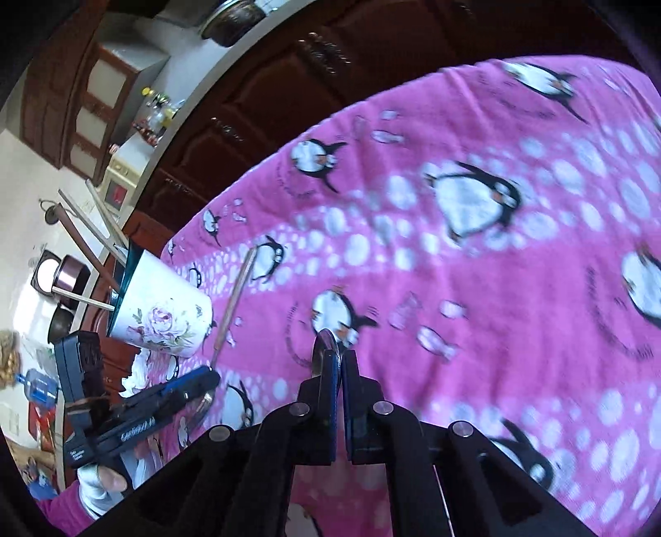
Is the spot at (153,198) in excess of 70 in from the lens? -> Nope.
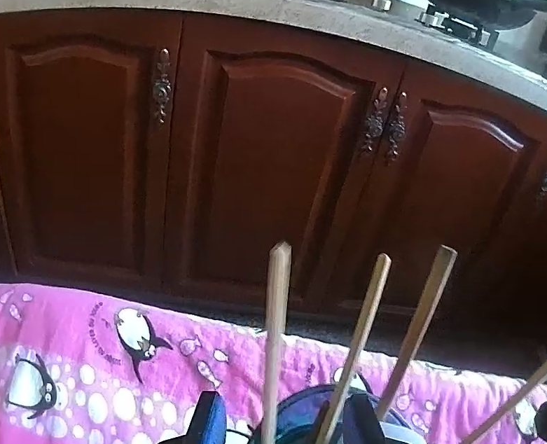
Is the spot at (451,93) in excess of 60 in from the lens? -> Nope.
